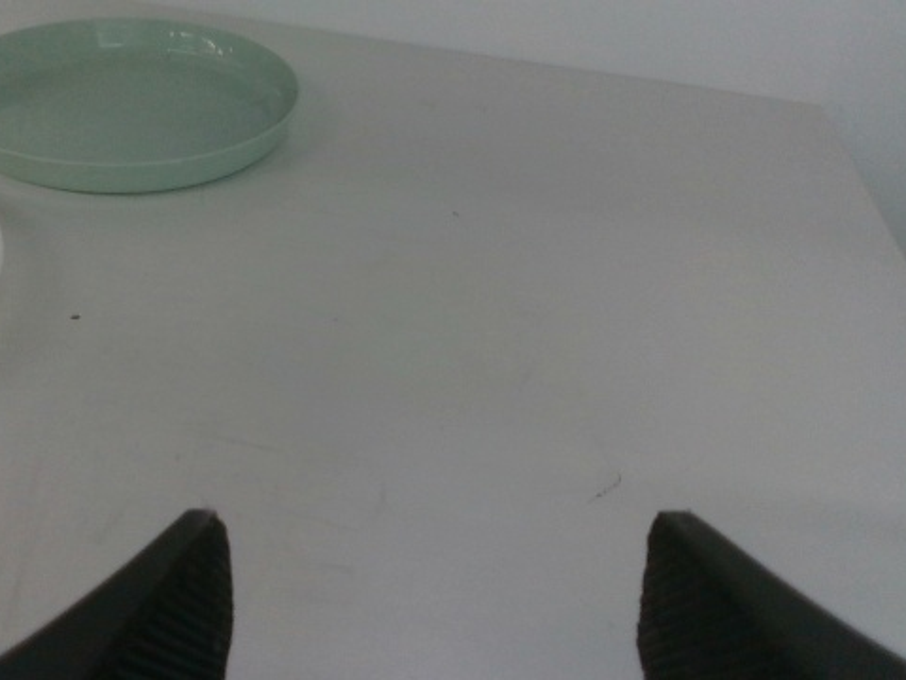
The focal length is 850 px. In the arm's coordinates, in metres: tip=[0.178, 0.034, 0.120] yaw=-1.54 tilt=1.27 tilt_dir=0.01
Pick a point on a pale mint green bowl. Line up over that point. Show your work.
Pale mint green bowl: at (93, 104)
Going straight down, the gripper lands: below the image
Gap right in the image ≈ -0.171 m
Gap up in the image ≈ 0.380 m
Image right, in the arm's axes = (cos(yaw), sin(yaw)) = (cos(-1.54), sin(-1.54)) = (0.031, -1.000)
Image up, in the arm's axes = (-sin(yaw), cos(yaw)) = (1.000, 0.031)
Move = gap right × image right + gap up × image up = -0.171 × (0.031, -1.000) + 0.380 × (1.000, 0.031) = (0.375, 0.183) m
New position = tip + move = (0.178, 0.034) + (0.375, 0.183) = (0.553, 0.217) m
Distance to move = √(0.375² + 0.183²) = 0.417 m
Lined up to begin with (within 0.02 m)? 0.417 ≥ 0.02, so no
